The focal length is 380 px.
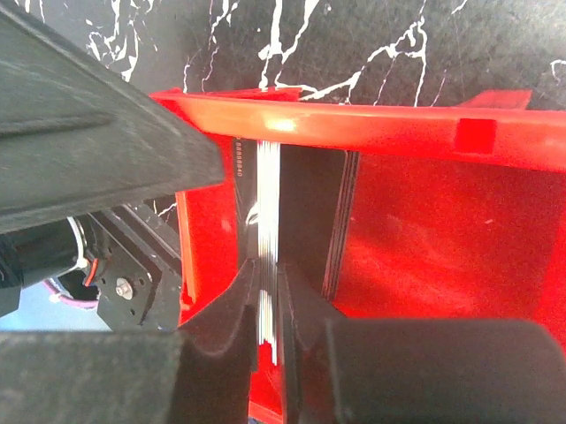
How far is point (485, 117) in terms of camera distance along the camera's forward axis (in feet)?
0.245

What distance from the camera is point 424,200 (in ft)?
0.515

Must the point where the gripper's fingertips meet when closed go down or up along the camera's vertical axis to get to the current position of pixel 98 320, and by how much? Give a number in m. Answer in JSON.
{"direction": "down", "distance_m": 0.086}

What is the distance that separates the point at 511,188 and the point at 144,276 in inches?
10.10

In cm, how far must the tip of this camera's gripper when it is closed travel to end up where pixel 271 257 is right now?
1.3

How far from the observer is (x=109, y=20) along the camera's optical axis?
235 mm

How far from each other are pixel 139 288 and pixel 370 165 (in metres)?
0.225

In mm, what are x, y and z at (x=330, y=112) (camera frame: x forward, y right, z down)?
(92, 11, -24)

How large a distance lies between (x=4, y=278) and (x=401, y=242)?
25.6 centimetres

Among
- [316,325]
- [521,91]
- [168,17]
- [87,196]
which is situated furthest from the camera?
[168,17]

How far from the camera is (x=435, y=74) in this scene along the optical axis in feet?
0.488

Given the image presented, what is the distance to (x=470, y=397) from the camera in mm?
30

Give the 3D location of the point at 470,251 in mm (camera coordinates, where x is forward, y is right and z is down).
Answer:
(153, 74, 16)

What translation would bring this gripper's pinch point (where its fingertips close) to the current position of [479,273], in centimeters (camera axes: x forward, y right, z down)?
(0.5, 8.3, 0.4)

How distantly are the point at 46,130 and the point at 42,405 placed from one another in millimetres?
89

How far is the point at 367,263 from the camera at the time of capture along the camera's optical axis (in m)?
0.181

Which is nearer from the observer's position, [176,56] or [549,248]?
[549,248]

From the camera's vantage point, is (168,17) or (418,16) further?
(168,17)

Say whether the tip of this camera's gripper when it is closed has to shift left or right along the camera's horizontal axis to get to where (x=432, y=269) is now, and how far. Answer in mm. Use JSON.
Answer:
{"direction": "right", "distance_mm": 69}

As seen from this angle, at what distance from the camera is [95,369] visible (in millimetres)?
31

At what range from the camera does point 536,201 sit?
134 millimetres

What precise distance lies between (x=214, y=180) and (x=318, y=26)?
0.094 meters

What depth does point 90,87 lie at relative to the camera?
0.101m

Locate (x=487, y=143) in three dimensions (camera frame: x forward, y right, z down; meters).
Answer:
(0.075, 0.040, -0.013)

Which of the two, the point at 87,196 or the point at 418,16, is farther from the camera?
the point at 418,16

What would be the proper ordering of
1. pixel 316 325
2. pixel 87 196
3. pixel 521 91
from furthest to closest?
pixel 521 91 → pixel 87 196 → pixel 316 325
